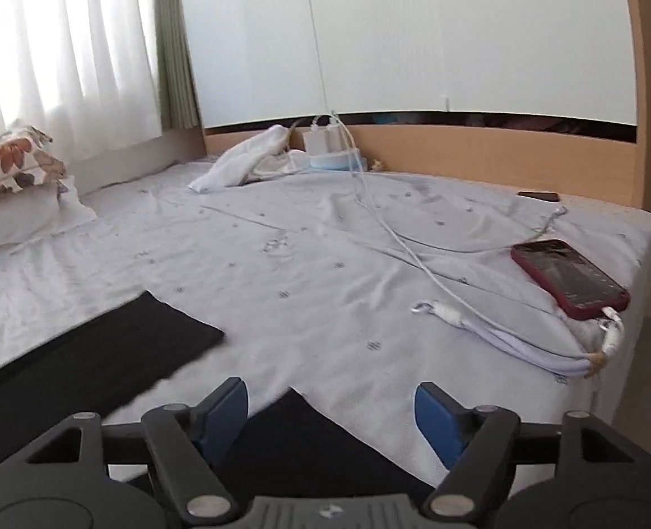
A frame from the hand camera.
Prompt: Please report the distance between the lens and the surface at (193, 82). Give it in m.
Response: 1.527 m

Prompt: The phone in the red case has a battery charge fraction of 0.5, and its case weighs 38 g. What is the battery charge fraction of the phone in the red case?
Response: The phone's battery charge fraction is 0.5.

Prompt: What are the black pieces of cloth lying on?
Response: The light-coloured bed sheet

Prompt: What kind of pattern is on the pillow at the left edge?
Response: A floral print

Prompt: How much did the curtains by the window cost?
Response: I can't tell what the curtains cost from a photo.

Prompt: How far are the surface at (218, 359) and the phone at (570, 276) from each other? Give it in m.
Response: 0.371 m

